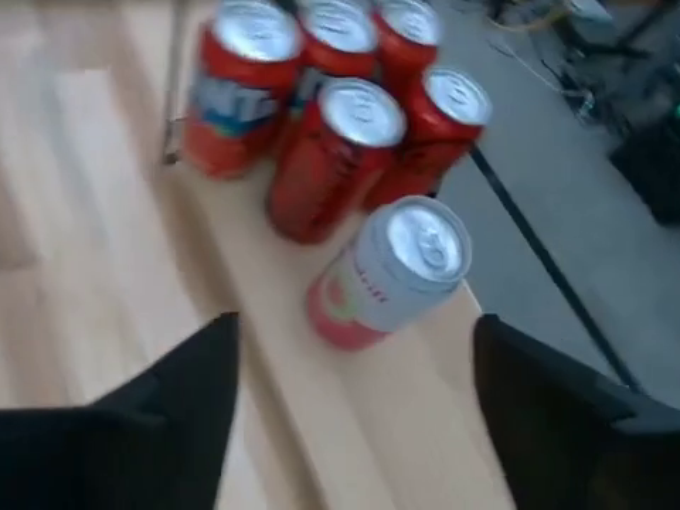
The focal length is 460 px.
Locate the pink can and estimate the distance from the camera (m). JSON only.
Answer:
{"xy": [390, 276], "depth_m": 0.254}

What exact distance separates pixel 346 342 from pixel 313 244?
84mm

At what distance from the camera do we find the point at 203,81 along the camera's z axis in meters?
0.28

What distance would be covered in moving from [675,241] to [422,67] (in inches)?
89.62

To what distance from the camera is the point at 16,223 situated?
330 millimetres

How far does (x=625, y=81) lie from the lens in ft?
8.43

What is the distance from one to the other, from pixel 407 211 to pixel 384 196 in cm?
12.0

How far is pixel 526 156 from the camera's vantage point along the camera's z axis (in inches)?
78.61

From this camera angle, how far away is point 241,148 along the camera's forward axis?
0.33 meters

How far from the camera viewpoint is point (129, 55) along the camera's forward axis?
44.6 centimetres

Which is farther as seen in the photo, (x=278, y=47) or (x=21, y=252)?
(x=21, y=252)

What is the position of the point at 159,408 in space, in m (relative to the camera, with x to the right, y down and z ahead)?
(-0.025, 0.021, 0.061)

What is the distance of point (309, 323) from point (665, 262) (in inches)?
85.34

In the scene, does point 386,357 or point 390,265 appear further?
point 386,357

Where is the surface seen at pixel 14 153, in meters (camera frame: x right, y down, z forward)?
(-0.263, -0.082, 0.354)

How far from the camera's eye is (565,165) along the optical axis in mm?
2075

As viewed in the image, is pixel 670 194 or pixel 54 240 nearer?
pixel 54 240

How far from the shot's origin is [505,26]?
251.9cm
